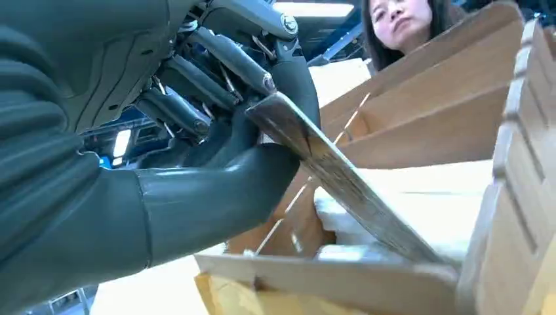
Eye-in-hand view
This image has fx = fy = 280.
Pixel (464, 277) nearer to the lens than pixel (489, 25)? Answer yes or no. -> Yes
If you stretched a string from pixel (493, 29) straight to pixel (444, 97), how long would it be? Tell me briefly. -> I'd say 4.1 centimetres.
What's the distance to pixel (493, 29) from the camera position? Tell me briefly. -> Around 14.8 centimetres.
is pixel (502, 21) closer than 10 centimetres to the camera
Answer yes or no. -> No
